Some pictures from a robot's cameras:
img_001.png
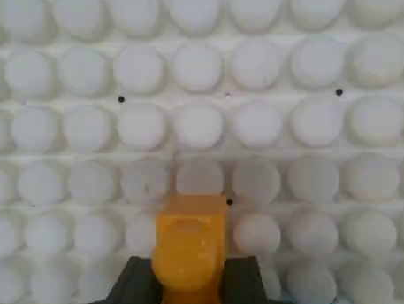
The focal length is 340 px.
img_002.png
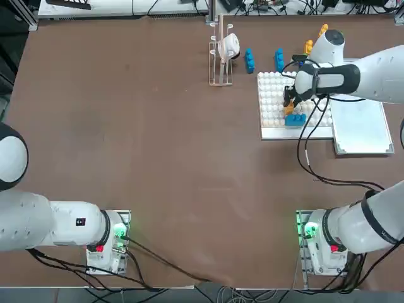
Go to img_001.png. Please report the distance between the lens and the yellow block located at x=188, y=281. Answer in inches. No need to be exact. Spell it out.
Five inches.
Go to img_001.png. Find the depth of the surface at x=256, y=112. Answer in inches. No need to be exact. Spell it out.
Seven inches.
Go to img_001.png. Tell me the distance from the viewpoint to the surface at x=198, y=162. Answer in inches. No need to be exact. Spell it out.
Eight inches.
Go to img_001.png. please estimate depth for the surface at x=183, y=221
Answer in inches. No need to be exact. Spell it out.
Five inches.
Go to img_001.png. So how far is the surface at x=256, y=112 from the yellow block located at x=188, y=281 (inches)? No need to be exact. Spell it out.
Four inches.
